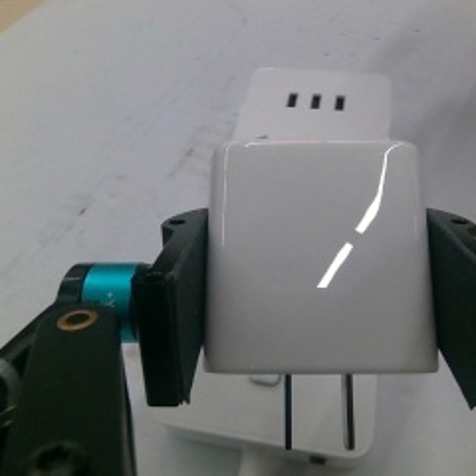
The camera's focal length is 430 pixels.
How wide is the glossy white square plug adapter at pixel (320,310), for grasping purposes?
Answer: 1.6 in
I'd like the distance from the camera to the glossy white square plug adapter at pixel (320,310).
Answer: 3.1 in
